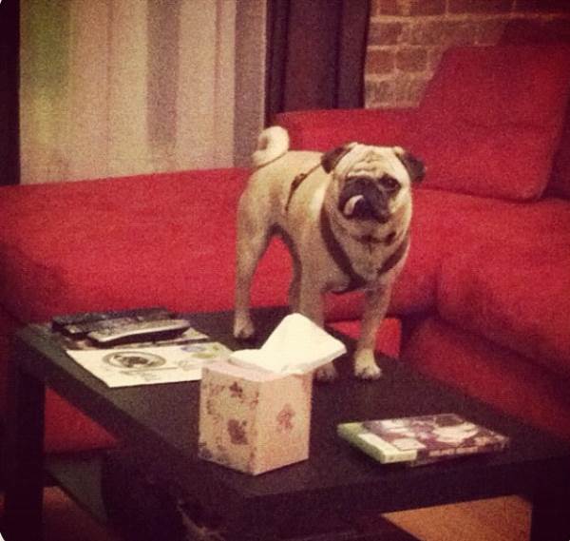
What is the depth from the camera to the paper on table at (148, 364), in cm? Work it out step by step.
Edge pixels: (74, 361), (231, 351)
True size across the view ≈ 24.4 cm
Apparent size = √((231 - 74)² + (361 - 351)²) = 157 px
Focal length ≈ 2290 px
Depth = focal length · true size / apparent size = 2290 · 24.4 / 157 = 355.9 cm
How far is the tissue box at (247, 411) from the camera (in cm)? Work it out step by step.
Edge pixels: (255, 369), (255, 476)
True size across the view ≈ 14.6 cm
Apparent size = 476 - 369 = 107 px
Depth = focal length · true size / apparent size = 2290 · 14.6 / 107 = 312.5 cm
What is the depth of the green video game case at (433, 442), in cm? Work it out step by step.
Edge pixels: (356, 448), (502, 435)
True size across the view ≈ 20.7 cm
Apparent size = √((502 - 356)² + (448 - 435)²) = 147 px
Depth = focal length · true size / apparent size = 2290 · 20.7 / 147 = 322.5 cm
